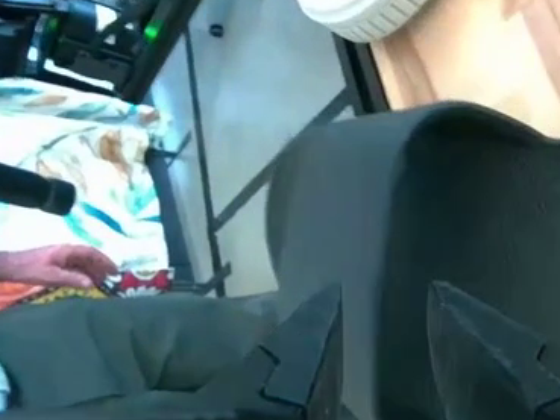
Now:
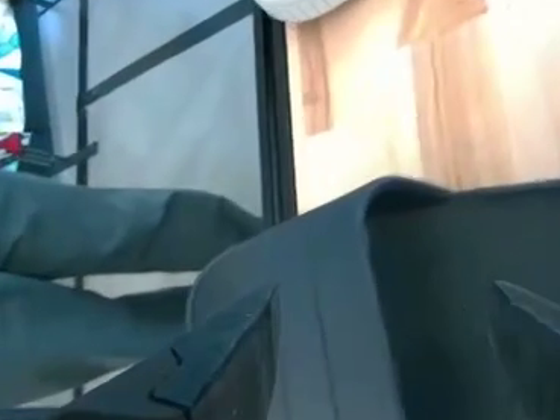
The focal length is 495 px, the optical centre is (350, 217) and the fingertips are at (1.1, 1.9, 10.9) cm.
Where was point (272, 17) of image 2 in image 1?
[355, 42]
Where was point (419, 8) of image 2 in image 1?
out of view
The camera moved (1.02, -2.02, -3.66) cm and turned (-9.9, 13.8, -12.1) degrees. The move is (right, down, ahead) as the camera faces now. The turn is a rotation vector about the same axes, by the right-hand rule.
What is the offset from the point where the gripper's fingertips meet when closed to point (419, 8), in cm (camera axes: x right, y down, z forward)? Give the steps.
Match in image 1: out of view, so can't triangulate
Depth: about 20.3 cm
Right of the camera = (x - centre x) * depth / focal length = (419 - 350) * 20.3 / 495 = 2.8 cm
Down from the camera = (y - centre y) * depth / focal length = (8 - 217) * 20.3 / 495 = -8.6 cm
Offset = (right, down, depth) - fingertips = (2.8, -8.6, 20.3) - (1.1, 1.9, 10.9) = (1.7, -10.5, 9.4) cm
If I closed now, would that point be between the fingertips? no
